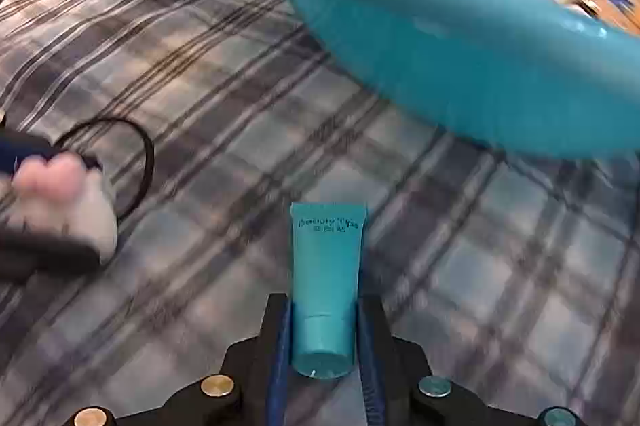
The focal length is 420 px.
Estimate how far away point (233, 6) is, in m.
0.239
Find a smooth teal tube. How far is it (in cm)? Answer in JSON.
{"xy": [325, 228], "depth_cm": 13.2}
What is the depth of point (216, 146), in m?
0.179
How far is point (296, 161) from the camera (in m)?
0.174
